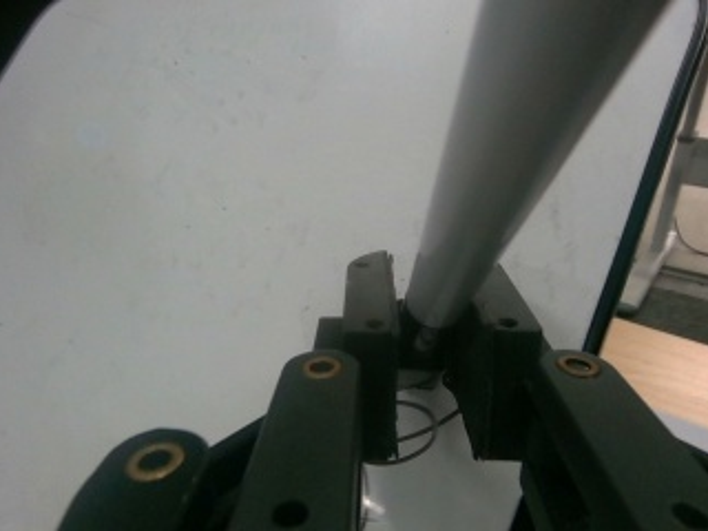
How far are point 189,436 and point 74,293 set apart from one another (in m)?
0.17

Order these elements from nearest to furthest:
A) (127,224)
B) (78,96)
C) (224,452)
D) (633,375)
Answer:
(224,452)
(127,224)
(78,96)
(633,375)

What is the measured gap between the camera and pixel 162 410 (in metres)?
0.15

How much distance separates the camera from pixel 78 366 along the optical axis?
0.18 m

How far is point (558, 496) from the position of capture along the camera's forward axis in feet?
0.21

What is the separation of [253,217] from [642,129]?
0.12 metres

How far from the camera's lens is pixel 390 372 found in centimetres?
7.8

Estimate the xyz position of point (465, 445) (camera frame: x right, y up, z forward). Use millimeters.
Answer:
(24, -39, 103)

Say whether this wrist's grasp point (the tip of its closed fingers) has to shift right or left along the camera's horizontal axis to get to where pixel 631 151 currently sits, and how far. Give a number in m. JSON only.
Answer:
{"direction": "right", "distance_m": 0.053}

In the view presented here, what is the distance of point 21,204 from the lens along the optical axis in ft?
0.83

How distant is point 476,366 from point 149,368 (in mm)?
123

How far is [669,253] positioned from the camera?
142.9 cm

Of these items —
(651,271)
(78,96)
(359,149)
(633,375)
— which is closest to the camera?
(359,149)

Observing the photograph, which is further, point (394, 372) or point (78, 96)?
point (78, 96)

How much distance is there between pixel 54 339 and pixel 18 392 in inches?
0.96

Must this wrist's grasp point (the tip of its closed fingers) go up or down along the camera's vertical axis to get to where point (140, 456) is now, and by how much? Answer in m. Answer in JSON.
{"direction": "down", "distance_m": 0.016}

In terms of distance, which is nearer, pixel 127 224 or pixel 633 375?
pixel 127 224

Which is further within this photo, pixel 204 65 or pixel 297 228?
pixel 204 65

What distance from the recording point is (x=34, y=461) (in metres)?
0.18

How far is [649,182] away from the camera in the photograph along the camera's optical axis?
108mm

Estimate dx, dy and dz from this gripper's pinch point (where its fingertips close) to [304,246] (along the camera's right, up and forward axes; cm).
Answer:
(-3.0, 1.2, 3.8)

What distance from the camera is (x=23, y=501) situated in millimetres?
171

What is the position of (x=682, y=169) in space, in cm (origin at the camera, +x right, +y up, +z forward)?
(95.6, 28.0, 134.2)

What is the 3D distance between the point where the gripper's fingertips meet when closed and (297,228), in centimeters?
5.6

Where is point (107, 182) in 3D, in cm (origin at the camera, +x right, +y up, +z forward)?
(-10.9, 3.7, 21.8)

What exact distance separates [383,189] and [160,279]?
9.0cm

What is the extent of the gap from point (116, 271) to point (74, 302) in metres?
0.03
